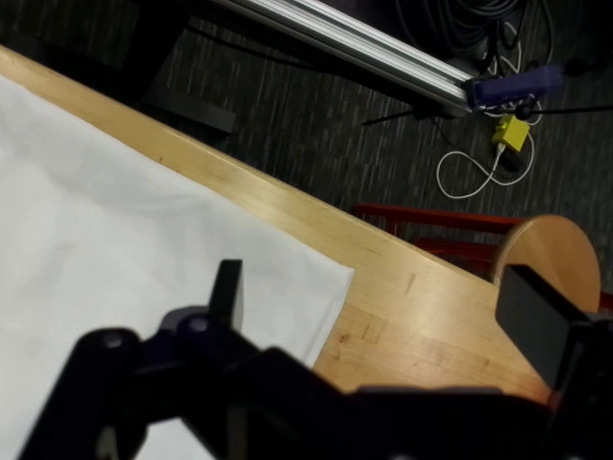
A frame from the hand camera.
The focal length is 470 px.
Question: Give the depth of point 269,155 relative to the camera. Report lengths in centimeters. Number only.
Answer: 146.6

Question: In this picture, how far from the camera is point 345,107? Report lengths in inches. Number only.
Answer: 62.5

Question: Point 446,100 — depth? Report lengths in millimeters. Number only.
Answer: 445

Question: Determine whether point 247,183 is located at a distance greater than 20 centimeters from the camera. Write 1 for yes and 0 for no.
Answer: 1

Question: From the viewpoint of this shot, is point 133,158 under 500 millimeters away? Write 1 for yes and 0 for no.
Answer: 1

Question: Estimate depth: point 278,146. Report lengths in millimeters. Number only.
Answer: 1480

